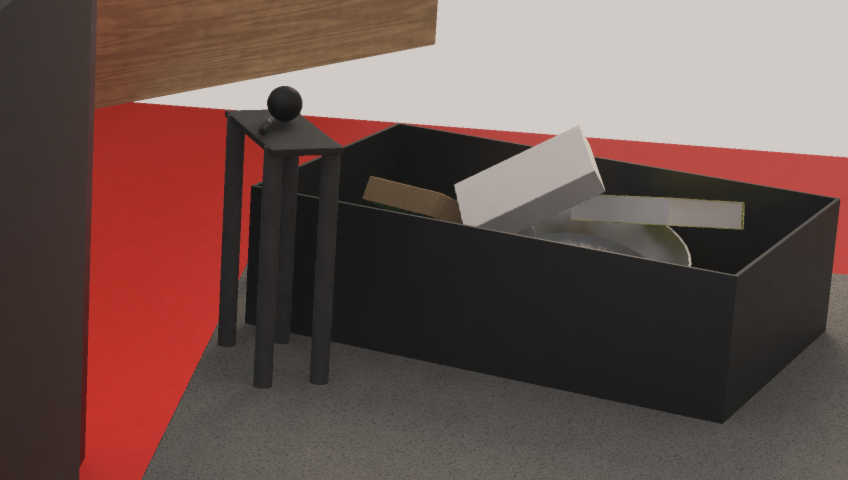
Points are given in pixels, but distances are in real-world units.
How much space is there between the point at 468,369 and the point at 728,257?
438mm

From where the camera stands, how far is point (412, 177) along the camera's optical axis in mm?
3311

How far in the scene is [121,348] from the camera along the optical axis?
18.238 feet

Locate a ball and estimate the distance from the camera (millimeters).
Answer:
[284, 103], 2804 millimeters

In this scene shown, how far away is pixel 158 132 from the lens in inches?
294.00

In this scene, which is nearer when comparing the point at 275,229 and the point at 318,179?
the point at 275,229

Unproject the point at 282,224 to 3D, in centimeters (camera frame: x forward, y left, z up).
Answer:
(289.7, 16.3, 1.8)

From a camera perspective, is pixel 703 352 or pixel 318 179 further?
pixel 318 179

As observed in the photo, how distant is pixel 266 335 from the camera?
276.8 cm

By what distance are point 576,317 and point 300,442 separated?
37.2 centimetres

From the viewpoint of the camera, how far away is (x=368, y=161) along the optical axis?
3.232m

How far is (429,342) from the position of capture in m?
2.901

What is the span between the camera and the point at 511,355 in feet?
9.383

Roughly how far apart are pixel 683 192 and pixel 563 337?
0.404m

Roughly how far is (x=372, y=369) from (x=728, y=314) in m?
0.418

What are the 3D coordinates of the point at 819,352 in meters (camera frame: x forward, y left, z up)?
(3.033, -0.477, -0.136)

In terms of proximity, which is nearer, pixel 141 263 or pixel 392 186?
pixel 392 186

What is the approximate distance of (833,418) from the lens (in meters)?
2.808
